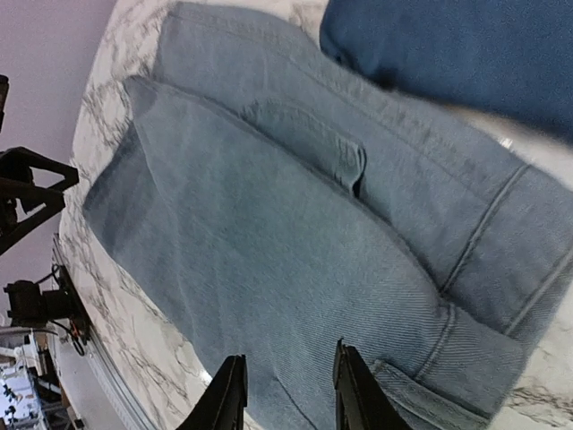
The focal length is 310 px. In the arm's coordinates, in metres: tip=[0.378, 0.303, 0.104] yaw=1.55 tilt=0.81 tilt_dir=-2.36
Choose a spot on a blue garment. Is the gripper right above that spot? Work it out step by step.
Blue garment: pixel (498, 57)
Spot straight below the gripper: (355, 324)
Offset right in the picture ~ 0.079 m
Offset up in the picture ~ 0.123 m
Picture right, in the arm's axes = (cos(yaw), sin(yaw)) = (cos(1.55), sin(1.55)) = (0.021, 1.000)
Picture up, in the arm's axes = (-sin(yaw), cos(yaw)) = (-1.000, 0.021)
Move = offset right * picture right + offset up * picture up = 0.079 * (0.021, 1.000) + 0.123 * (-1.000, 0.021) = (-0.121, 0.082) m
Target = tip + move = (0.378, 0.303) + (-0.121, 0.082) = (0.257, 0.385) m
Length of the move = sqrt((-0.121)**2 + 0.082**2) = 0.146 m
Lined up (within 0.02 m)? 0.146 >= 0.02, so no
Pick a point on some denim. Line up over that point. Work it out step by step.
Denim: pixel (295, 208)
Spot straight below the gripper: (355, 324)
Offset right in the picture ~ -0.039 m
Offset up in the picture ~ 0.061 m
Picture right, in the arm's axes = (cos(yaw), sin(yaw)) = (cos(1.55), sin(1.55)) = (0.021, 1.000)
Picture up, in the arm's axes = (-sin(yaw), cos(yaw)) = (-1.000, 0.021)
Move = offset right * picture right + offset up * picture up = -0.039 * (0.021, 1.000) + 0.061 * (-1.000, 0.021) = (-0.062, -0.038) m
Target = tip + move = (0.378, 0.303) + (-0.062, -0.038) = (0.316, 0.265) m
Length of the move = sqrt((-0.062)**2 + (-0.038)**2) = 0.073 m
Already lined up (within 0.02 m)? 0.073 >= 0.02, so no
